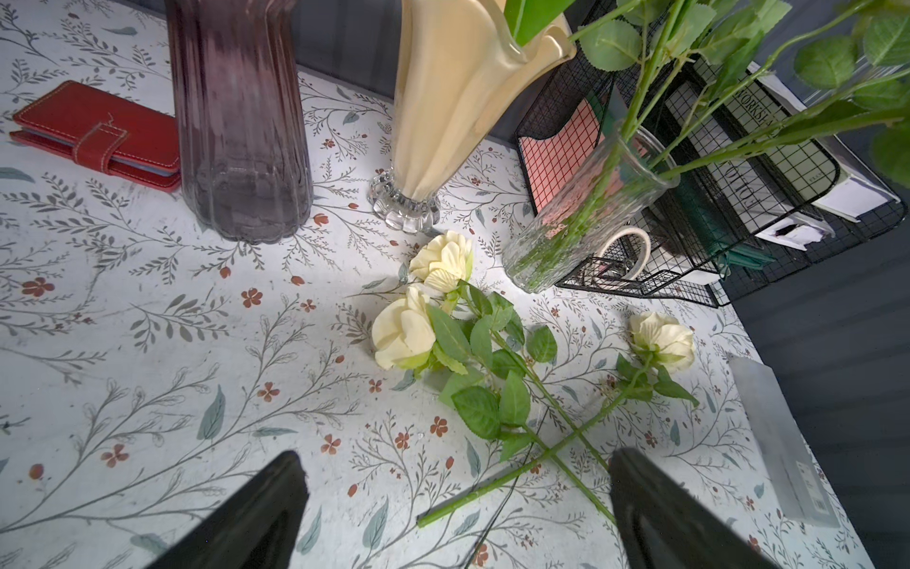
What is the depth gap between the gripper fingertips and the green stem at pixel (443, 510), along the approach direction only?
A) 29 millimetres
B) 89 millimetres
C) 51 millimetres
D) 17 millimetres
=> B)
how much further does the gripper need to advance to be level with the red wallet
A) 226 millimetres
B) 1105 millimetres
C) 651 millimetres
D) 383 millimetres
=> A)
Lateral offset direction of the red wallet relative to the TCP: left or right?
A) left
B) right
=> A)
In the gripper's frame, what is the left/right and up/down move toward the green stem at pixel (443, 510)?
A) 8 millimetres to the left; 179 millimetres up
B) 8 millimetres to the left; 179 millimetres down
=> B)
